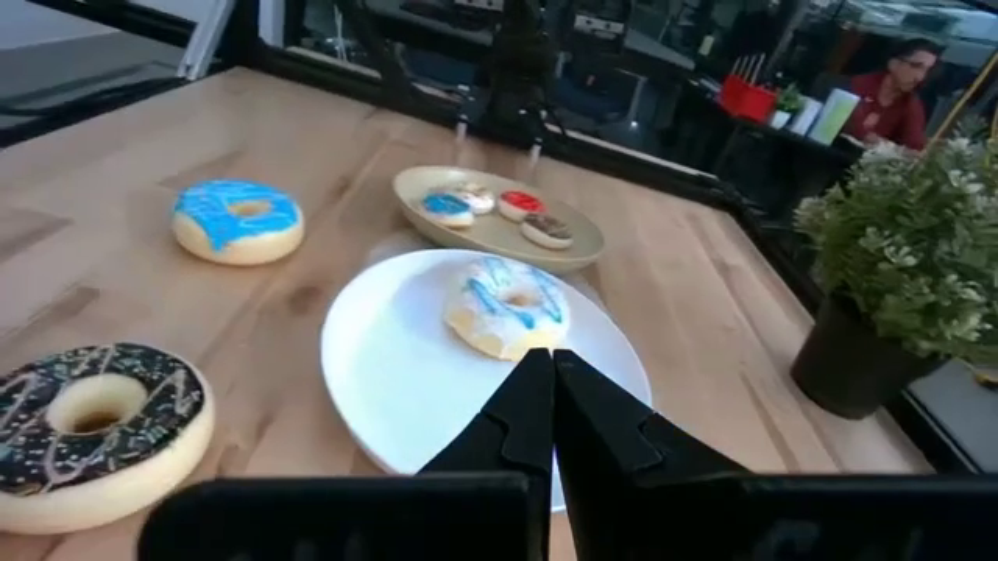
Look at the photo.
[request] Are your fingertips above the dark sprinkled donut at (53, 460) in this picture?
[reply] Yes.
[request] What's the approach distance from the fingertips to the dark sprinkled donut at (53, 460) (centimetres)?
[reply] 4.7 cm.
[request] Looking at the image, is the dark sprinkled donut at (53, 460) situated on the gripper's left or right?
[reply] Left.
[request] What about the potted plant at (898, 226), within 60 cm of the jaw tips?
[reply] Yes.
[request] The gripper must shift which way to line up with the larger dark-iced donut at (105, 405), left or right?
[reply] Left.
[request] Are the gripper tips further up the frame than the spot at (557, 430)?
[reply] Yes.
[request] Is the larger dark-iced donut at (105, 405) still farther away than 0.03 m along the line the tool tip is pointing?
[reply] Yes.
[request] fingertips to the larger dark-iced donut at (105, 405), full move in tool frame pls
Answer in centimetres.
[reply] Left by 17.4 cm, down by 6.2 cm and forward by 7.7 cm.
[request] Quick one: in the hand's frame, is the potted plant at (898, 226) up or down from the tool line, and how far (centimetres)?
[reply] Down by 2.5 cm.
